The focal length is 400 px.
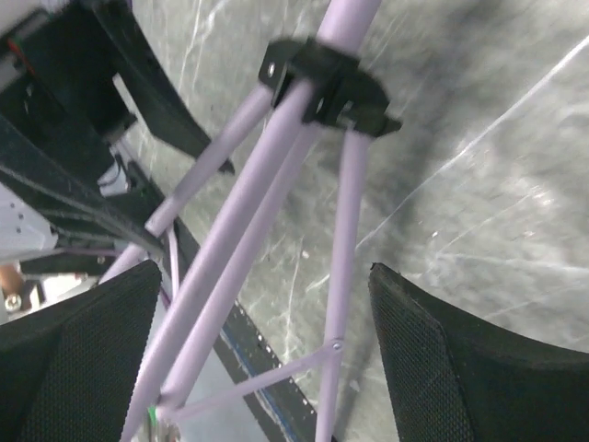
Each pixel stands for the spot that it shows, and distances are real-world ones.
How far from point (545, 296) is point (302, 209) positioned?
0.573ft

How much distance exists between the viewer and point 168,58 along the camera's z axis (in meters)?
0.463

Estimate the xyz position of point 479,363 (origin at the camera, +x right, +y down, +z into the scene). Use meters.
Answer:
(0.032, 0.024, 0.069)

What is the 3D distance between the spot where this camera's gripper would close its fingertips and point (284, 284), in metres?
0.214

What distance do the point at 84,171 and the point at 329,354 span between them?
0.659 feet

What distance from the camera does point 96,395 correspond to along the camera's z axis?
98 mm

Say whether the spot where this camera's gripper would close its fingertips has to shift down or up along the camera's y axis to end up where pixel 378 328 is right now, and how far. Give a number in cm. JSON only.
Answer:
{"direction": "down", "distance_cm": 1.9}

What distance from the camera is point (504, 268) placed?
195mm

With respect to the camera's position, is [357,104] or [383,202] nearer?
[357,104]

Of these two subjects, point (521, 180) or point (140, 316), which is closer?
point (140, 316)

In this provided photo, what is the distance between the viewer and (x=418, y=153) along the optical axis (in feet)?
0.722

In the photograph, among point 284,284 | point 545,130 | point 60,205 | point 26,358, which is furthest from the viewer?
point 284,284

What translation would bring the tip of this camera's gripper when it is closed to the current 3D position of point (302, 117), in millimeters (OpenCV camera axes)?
(15, -63, 25)

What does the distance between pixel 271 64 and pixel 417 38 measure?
3.30 inches

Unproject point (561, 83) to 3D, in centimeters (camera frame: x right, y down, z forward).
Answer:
(10.6, -5.5, 16.1)

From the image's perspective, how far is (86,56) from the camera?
0.702 feet

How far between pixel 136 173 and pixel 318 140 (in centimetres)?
44.8

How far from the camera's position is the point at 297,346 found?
1.192 feet

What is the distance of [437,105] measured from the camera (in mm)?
205

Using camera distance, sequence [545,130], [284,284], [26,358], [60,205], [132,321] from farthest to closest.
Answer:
1. [284,284]
2. [60,205]
3. [545,130]
4. [132,321]
5. [26,358]

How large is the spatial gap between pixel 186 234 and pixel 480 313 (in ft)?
1.311

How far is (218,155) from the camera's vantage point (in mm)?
217

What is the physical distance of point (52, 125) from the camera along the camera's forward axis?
21.8cm

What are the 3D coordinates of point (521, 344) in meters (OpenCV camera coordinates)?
(0.041, 0.023, 0.074)

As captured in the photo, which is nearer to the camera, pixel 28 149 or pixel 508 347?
pixel 508 347

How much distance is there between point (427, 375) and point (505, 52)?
0.488 ft

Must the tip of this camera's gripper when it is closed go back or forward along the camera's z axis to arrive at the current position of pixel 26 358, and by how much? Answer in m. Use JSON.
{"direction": "back", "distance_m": 0.079}
